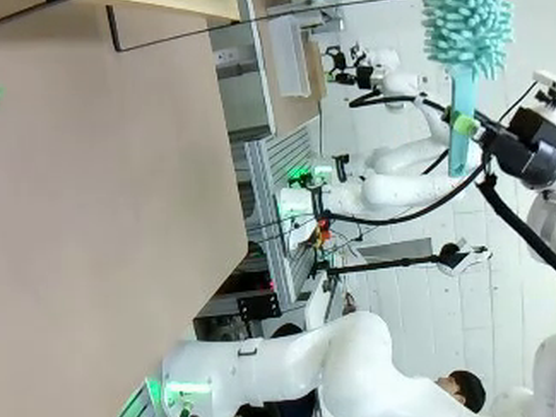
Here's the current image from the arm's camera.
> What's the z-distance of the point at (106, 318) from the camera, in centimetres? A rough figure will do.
63 cm
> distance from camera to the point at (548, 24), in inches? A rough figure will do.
120 in
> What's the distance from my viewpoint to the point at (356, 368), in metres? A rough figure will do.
0.93 m
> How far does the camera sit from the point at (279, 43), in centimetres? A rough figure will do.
210 cm
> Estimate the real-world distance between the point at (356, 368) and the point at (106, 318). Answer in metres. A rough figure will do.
0.45 m
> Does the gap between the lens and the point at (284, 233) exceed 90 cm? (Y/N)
Y
